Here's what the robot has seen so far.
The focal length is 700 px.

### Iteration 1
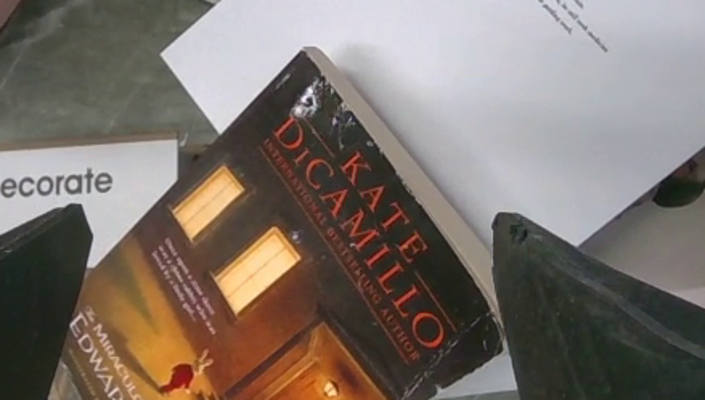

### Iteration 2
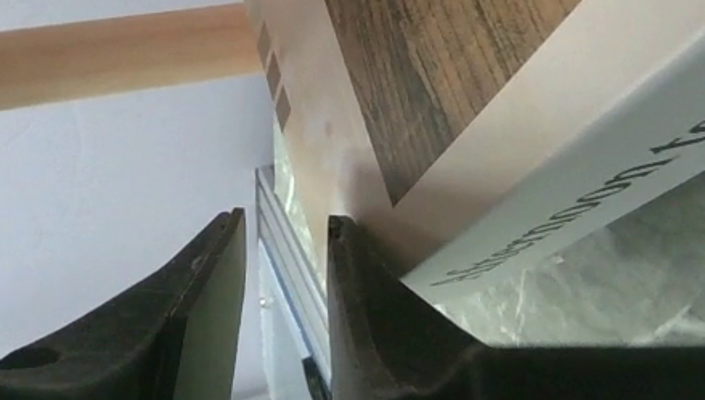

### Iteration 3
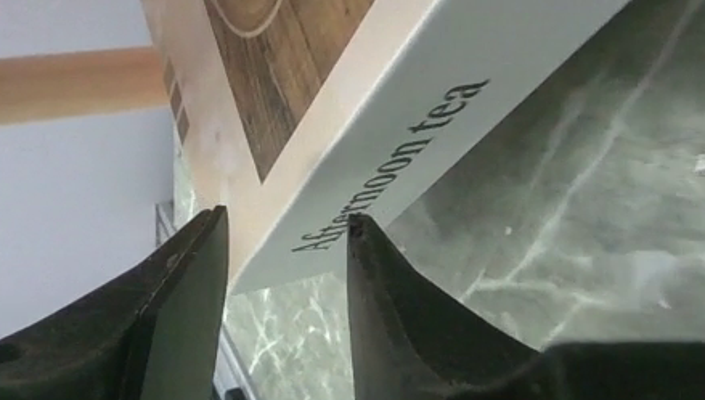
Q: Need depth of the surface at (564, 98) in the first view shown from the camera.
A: 27.5 cm
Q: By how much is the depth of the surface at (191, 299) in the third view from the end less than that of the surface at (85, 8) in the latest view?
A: 18.9 cm
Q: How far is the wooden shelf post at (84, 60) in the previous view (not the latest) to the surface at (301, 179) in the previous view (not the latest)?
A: 12.4 cm
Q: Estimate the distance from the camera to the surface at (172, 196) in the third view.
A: 61.2 cm
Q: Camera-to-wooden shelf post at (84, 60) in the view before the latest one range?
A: 25.4 cm
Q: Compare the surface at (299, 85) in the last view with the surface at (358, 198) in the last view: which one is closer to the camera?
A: the surface at (299, 85) in the last view
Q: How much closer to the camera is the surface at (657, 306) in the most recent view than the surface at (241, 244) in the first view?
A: 11.5 cm
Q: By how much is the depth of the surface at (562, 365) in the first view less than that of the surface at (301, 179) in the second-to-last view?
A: 6.8 cm
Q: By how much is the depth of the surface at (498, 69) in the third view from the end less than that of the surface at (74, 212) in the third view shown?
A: 30.4 cm
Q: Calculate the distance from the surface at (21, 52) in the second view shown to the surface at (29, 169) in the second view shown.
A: 29.3 cm
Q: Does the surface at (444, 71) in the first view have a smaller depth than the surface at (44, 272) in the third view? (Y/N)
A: Y
